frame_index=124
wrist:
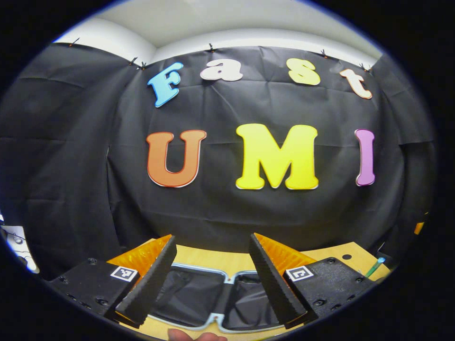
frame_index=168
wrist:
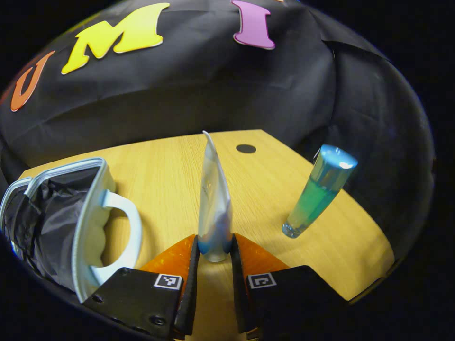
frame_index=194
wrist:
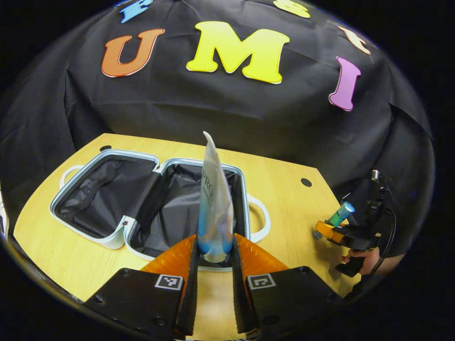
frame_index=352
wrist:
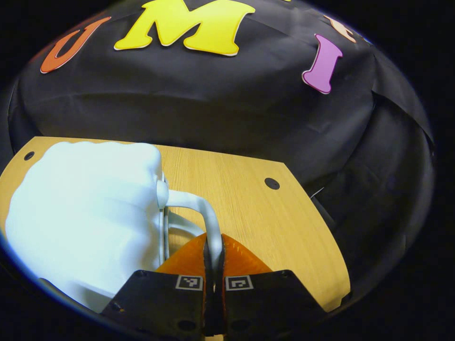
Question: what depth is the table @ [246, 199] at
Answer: 0.356 m

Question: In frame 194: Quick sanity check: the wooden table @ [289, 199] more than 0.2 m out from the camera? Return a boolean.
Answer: True

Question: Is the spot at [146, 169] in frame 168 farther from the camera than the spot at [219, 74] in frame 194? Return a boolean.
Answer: False

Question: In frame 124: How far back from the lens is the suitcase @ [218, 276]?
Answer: 0.350 m

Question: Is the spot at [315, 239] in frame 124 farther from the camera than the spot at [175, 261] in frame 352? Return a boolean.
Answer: True

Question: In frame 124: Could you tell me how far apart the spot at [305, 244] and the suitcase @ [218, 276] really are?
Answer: 0.411 m

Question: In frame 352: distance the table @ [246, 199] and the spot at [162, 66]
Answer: 0.438 m

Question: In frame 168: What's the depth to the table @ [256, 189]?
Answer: 0.263 m

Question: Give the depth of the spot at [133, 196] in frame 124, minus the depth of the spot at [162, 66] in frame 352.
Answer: 0.370 m

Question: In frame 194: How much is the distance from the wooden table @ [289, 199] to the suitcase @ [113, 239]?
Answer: 0.486 m

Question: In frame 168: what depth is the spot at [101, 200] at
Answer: 0.152 m

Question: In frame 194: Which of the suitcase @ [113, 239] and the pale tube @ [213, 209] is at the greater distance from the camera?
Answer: The suitcase

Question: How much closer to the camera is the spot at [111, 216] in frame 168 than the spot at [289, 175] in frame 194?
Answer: 0.387 m

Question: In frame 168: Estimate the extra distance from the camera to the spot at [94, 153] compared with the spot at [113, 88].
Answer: 0.077 m

